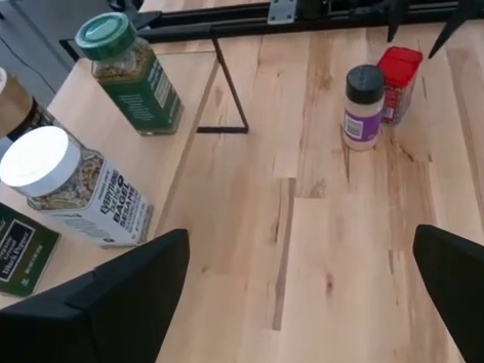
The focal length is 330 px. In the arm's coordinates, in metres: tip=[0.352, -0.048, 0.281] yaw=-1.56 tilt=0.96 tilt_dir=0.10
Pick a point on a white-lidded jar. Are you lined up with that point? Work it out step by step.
White-lidded jar: at (75, 188)
Where the gripper would land if it went straight down: (320, 362)
Offset right in the image: about -0.143 m
Offset up in the image: about 0.073 m
Image right, in the arm's axes = (cos(yaw), sin(yaw)) = (cos(-1.56), sin(-1.56)) = (0.011, -1.000)
Image up, in the arm's axes = (-sin(yaw), cos(yaw)) = (1.000, 0.011)
Move = offset right * image right + offset up * image up = -0.143 * (0.011, -1.000) + 0.073 * (1.000, 0.011) = (0.071, 0.144) m
Target = tip + move = (0.352, -0.048) + (0.071, 0.144) = (0.423, 0.096) m
Distance to move = sqrt(0.071^2 + 0.144^2) = 0.161 m
Lined up (within 0.02 m)? 0.161 >= 0.02, so no
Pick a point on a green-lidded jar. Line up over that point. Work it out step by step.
Green-lidded jar: at (129, 73)
Where the gripper would land if it went straight down: (320, 362)
Offset right in the image: about -0.134 m
Offset up in the image: about 0.184 m
Image right, in the arm's axes = (cos(yaw), sin(yaw)) = (cos(-1.56), sin(-1.56)) = (0.011, -1.000)
Image up, in the arm's axes = (-sin(yaw), cos(yaw)) = (1.000, 0.011)
Move = offset right * image right + offset up * image up = -0.134 * (0.011, -1.000) + 0.184 * (1.000, 0.011) = (0.183, 0.136) m
Target = tip + move = (0.352, -0.048) + (0.183, 0.136) = (0.535, 0.088) m
Distance to move = sqrt(0.183^2 + 0.136^2) = 0.228 m
Lined up to begin with (within 0.02 m)? 0.228 >= 0.02, so no
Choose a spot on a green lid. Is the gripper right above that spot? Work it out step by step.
Green lid: at (107, 35)
Where the gripper would land if it went straight down: (320, 362)
Offset right in the image: about -0.140 m
Offset up in the image: about 0.193 m
Image right, in the arm's axes = (cos(yaw), sin(yaw)) = (cos(-1.56), sin(-1.56)) = (0.011, -1.000)
Image up, in the arm's axes = (-sin(yaw), cos(yaw)) = (1.000, 0.011)
Move = offset right * image right + offset up * image up = -0.140 * (0.011, -1.000) + 0.193 * (1.000, 0.011) = (0.191, 0.142) m
Target = tip + move = (0.352, -0.048) + (0.191, 0.142) = (0.543, 0.094) m
Distance to move = sqrt(0.191^2 + 0.142^2) = 0.238 m
Lined up (within 0.02 m)? 0.238 >= 0.02, so no
